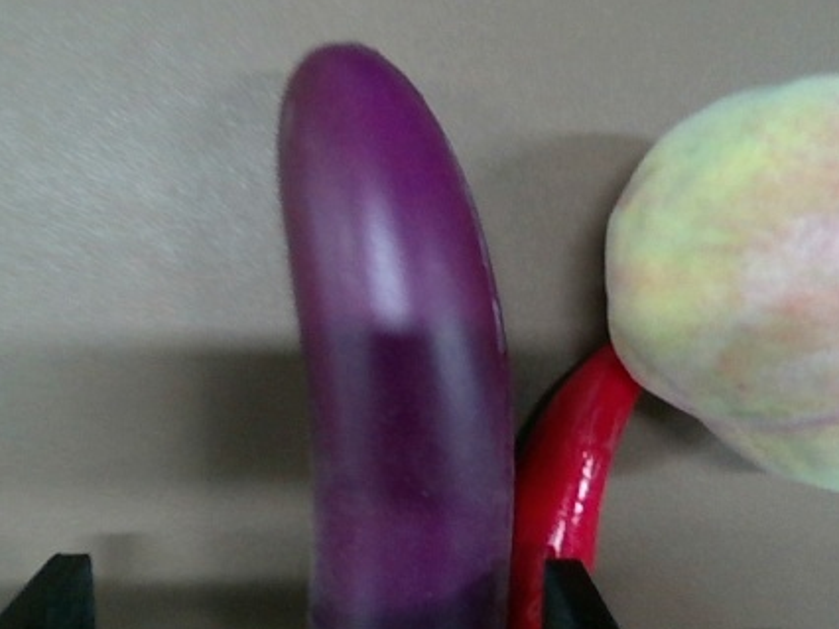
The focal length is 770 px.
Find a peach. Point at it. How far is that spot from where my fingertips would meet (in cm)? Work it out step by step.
Where the fingertips would meet: at (320, 573), depth ≈ 16.4 cm
Peach: at (806, 288), depth ≈ 11.9 cm
Ahead = object depth − fingertip depth = 11.9 − 16.4 = -4.5 cm
Right of the fingertips ≈ 7.9 cm
Down from the fingertips ≈ -6.2 cm
Straight-line distance = √(ahead² + right² + down²) = √((-4.5)² + 7.9² + (-6.2)²) = 11.0 cm
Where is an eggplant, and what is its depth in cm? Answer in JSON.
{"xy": [392, 456], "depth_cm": 12.9}
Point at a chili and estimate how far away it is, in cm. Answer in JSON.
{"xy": [560, 531], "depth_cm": 15.8}
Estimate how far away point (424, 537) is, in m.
0.13
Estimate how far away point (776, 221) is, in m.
0.12
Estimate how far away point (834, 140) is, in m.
0.12
